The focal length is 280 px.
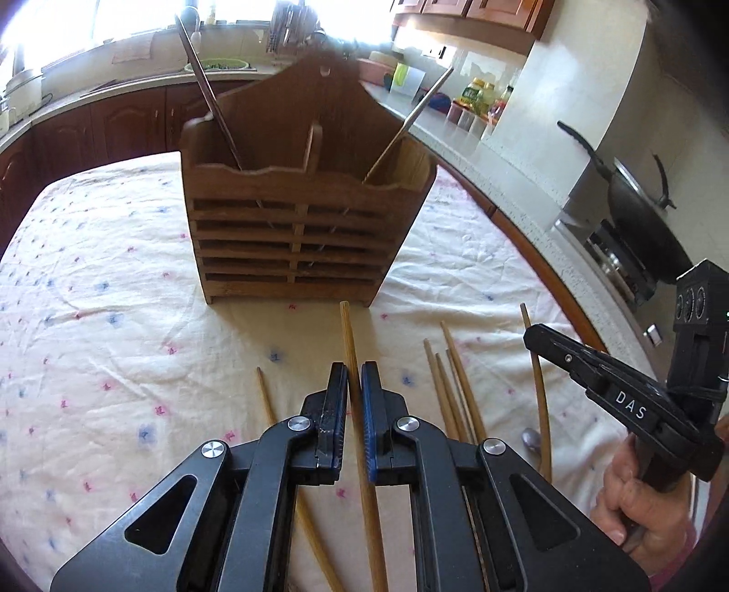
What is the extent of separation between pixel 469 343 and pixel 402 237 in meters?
0.129

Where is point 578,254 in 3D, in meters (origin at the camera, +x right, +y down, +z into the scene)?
(0.413, -0.081, 0.381)

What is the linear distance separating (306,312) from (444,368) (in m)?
0.124

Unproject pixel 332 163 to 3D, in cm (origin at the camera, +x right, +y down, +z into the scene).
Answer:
(-1.3, -9.8, 18.8)

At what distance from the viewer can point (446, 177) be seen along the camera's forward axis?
51.3 cm

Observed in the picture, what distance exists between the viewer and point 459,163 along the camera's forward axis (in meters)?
0.508

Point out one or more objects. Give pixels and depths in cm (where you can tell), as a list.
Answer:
- light wooden chopstick (348, 339)
- white floral cloth (114, 319): 16.5 cm
- metal spoon (531, 440): 19.2 cm
- wooden slatted utensil holder (301, 219): 16.3 cm
- wok (638, 205)

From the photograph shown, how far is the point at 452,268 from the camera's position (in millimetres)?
317

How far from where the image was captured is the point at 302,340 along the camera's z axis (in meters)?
0.207

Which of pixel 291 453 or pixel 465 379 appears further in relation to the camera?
pixel 465 379

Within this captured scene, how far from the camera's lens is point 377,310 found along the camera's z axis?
246 millimetres

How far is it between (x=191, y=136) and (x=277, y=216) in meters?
0.070

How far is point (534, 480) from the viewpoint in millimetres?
46

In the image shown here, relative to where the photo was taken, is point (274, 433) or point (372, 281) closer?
point (274, 433)

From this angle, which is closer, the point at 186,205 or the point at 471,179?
the point at 186,205

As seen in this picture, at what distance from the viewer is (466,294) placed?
293mm

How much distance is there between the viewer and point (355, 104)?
162 millimetres

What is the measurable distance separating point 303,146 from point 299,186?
56 millimetres
